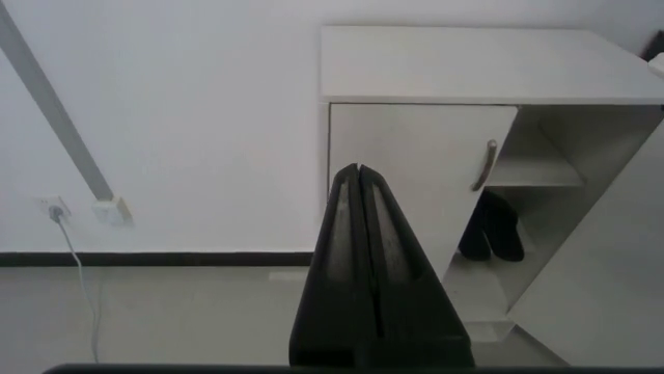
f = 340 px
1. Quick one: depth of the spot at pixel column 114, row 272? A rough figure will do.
113cm
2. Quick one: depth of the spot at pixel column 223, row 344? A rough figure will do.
99cm
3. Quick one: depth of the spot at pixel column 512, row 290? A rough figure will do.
92cm
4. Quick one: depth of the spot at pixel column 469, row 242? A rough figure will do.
81cm
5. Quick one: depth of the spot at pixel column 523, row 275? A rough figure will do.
86cm
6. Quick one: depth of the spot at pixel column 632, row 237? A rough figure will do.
60cm
